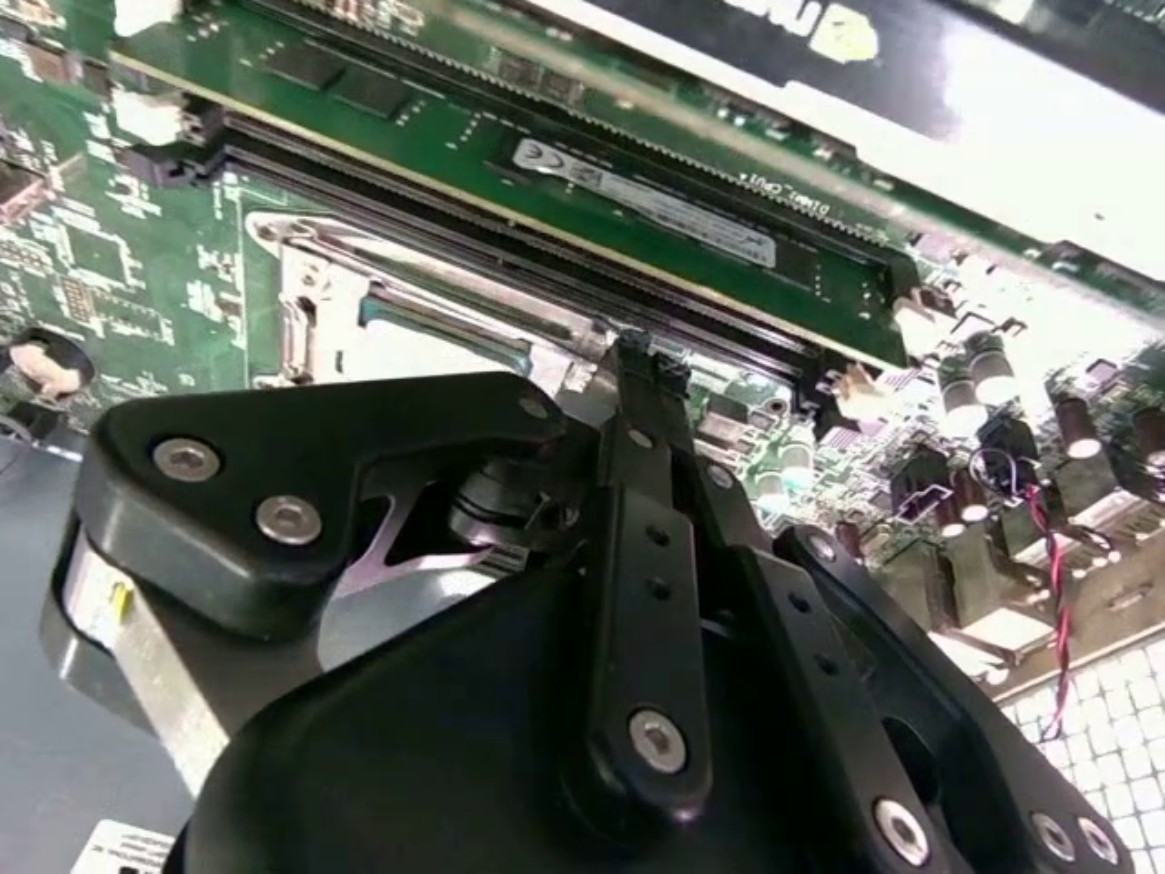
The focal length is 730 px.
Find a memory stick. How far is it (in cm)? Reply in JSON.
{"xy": [601, 182], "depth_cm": 12.2}
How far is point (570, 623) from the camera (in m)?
0.08
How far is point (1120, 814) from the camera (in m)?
0.15
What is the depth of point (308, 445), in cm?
8.2
